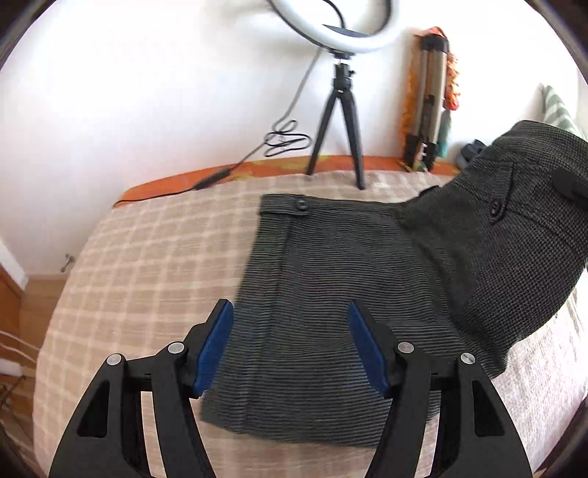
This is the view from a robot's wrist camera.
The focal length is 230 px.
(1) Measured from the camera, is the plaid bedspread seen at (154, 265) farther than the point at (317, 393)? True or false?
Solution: true
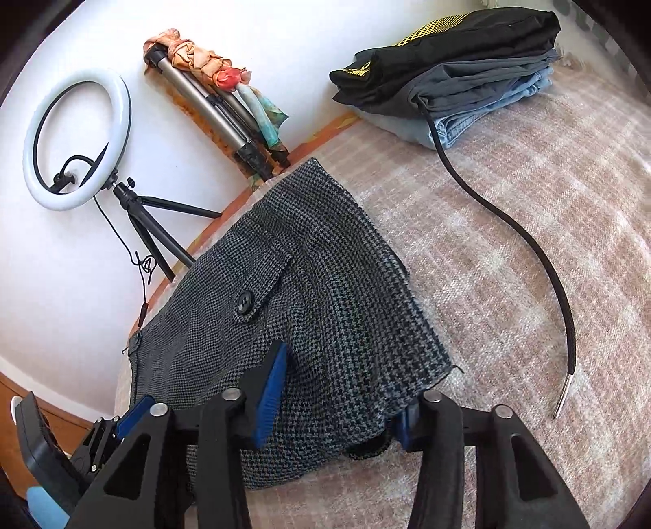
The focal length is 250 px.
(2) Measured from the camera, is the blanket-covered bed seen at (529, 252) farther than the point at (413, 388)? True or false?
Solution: true
